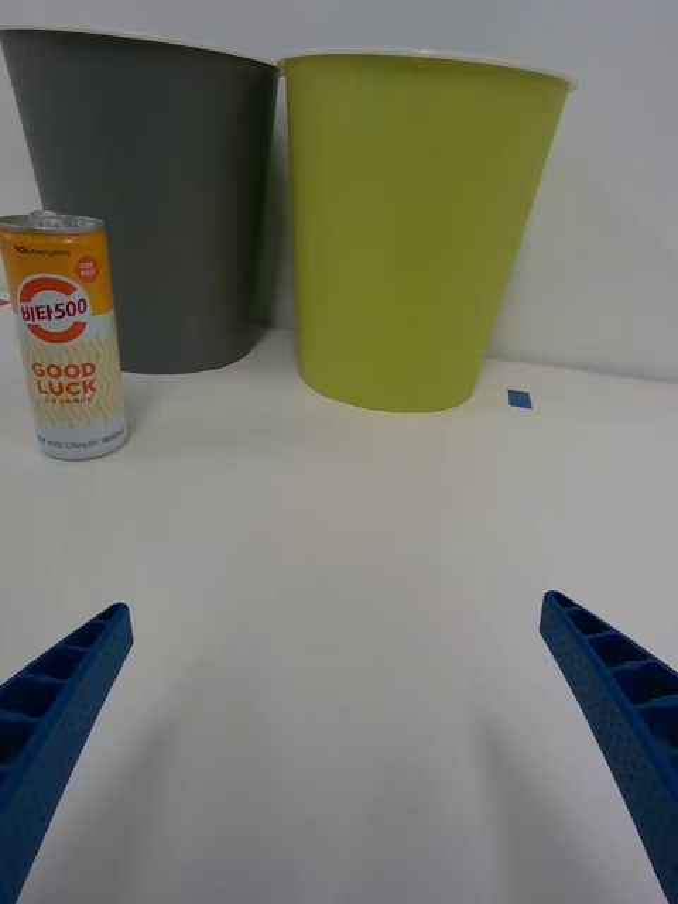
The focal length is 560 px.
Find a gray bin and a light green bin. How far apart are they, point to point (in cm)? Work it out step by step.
Gray bin: at (154, 205), depth ≈ 38.7 cm
Light green bin: at (413, 228), depth ≈ 35.9 cm
Difference in the image plane ≈ 18.0 cm
Depth difference = 38.7 - 35.9 = 2.8 cm
Distance = √(difference in the image plane² + depth difference²) = √(18.0² + 2.8²) = 18.2 cm
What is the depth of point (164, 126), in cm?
35.9
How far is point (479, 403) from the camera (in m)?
0.47
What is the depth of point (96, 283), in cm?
29.4
